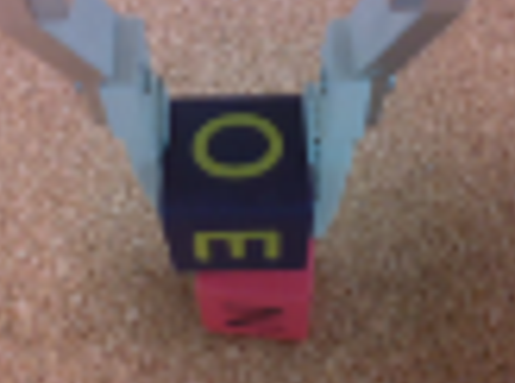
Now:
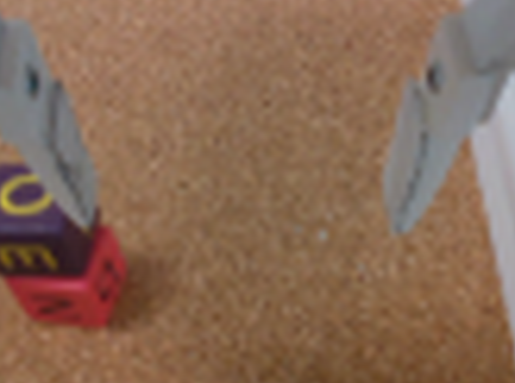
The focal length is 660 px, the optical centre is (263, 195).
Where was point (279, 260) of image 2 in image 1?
[506, 236]
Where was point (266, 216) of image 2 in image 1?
[471, 181]
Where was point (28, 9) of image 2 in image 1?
out of view
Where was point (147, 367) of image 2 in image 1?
out of view
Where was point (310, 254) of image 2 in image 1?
out of view
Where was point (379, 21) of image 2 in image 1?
out of view
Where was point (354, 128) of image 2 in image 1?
out of view
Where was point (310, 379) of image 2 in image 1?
out of view
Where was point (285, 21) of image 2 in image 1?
out of view
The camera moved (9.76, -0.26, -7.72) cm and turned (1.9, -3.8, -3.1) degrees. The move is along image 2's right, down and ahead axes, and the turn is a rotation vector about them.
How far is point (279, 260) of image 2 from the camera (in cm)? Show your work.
Same point in image 1: (506, 236)
Lens distortion: small
Without the rotation = (506, 236) rotated by (-1.9, 3.8, 3.1) degrees = (555, 274)
Parallax in x = 555 - 279 = 276 px
Pixels from centre = 555 - 263 = 292 px
Depth = (focal length * move right - pixels from centre * move ahead) / parallax = (660 * 9.76 - 292 * (-7.72)) / 276 = (6441.6 - (-2254.24)) / 276 = 8695.84 / 276 = 31.5 cm
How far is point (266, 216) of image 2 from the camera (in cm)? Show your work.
Same point in image 1: (471, 181)
Lens distortion: small
Without the rotation = (471, 181) rotated by (-1.9, 3.8, 3.1) degrees = (520, 216)
Parallax in x = 520 - 266 = 254 px
Pixels from centre = 520 - 263 = 257 px
Depth = (focal length * move right - pixels from centre * move ahead) / parallax = (660 * 9.76 - 257 * (-7.72)) / 254 = (6441.6 - (-1984.04)) / 254 = 8425.64 / 254 = 33.2 cm
